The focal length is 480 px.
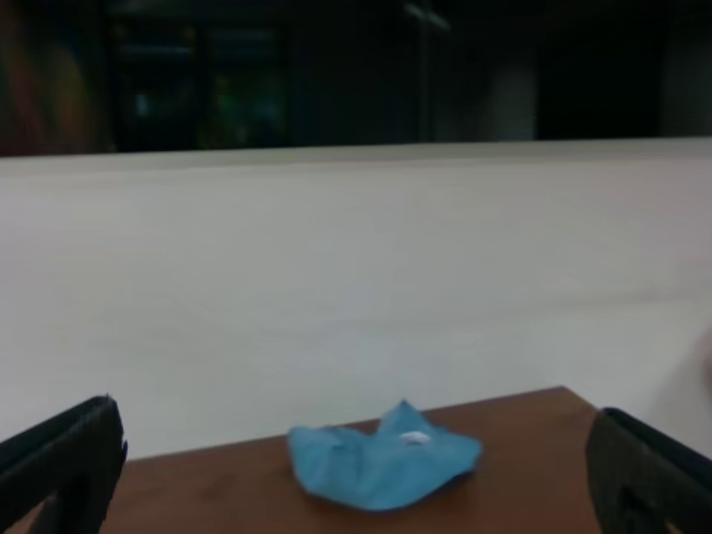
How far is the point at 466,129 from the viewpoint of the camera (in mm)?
934

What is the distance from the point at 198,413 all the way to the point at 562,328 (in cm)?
56.1

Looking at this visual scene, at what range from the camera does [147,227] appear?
1.954ft

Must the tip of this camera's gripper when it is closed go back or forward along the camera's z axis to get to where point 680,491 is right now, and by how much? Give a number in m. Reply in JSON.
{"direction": "back", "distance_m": 0.025}

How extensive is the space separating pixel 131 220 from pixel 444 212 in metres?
0.41

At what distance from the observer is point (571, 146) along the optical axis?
2.379ft

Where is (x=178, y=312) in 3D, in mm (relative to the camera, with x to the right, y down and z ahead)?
(-230, 59, 622)

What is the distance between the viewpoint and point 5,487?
6.4 cm

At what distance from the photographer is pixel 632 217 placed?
0.76m

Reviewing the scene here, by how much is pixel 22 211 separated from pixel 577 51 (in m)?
1.00

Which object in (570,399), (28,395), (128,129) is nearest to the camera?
(28,395)

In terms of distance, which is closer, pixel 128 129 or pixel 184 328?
pixel 184 328

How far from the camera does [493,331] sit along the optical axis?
0.73 m

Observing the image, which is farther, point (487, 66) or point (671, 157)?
point (487, 66)

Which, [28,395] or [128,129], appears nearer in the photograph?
[28,395]

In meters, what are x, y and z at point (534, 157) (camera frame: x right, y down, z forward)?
(0.263, -0.160, 0.707)

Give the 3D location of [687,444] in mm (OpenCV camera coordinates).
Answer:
(600, 321, 870)

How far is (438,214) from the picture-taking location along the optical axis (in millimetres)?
683

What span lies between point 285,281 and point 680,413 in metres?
0.74

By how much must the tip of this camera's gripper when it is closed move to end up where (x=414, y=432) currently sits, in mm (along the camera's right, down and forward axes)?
(72, 166, 488)

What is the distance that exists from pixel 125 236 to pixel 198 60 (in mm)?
369

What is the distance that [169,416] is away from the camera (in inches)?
25.10

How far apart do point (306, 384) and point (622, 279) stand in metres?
0.53

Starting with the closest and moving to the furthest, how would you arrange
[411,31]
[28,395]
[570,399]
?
1. [28,395]
2. [570,399]
3. [411,31]

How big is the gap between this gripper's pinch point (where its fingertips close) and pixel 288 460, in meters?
0.55

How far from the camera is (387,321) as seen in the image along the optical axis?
0.69m

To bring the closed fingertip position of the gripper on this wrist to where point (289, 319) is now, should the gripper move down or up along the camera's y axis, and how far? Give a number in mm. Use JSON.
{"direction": "down", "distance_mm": 38}
